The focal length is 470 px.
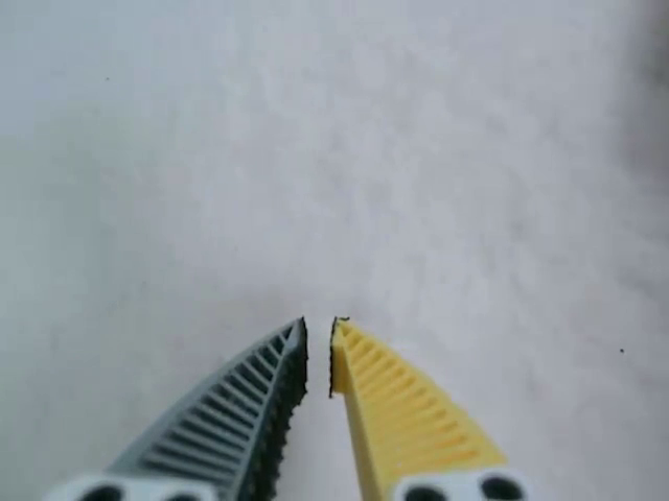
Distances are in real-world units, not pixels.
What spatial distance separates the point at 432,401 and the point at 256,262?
0.342 feet

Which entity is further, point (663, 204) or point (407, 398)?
point (663, 204)

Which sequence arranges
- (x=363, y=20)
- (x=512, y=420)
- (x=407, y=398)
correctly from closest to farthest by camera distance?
(x=407, y=398), (x=512, y=420), (x=363, y=20)

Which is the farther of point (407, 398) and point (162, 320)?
point (162, 320)

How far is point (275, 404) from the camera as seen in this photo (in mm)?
102

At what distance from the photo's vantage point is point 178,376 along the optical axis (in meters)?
0.173

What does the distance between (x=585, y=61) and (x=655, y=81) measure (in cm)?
2.9

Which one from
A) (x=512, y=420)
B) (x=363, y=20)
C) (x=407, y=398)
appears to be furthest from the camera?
(x=363, y=20)

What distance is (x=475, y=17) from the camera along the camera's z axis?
21.3cm

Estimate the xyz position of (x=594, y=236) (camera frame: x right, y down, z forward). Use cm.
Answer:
(9.7, -0.7, 17.7)

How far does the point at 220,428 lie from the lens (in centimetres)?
9.1

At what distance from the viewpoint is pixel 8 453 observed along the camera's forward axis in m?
0.168

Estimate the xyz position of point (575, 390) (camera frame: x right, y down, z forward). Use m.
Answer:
(0.082, 0.046, 0.161)

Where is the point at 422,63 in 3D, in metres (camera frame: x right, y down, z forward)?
(0.039, -0.084, 0.208)

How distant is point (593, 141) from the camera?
0.190 meters

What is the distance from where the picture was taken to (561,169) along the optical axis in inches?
7.36

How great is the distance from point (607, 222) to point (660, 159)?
0.116 feet

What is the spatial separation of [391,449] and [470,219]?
0.378 ft

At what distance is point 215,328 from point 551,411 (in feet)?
0.399

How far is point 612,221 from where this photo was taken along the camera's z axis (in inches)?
7.03

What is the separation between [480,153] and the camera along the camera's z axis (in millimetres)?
192

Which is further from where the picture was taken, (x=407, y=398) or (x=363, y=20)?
(x=363, y=20)
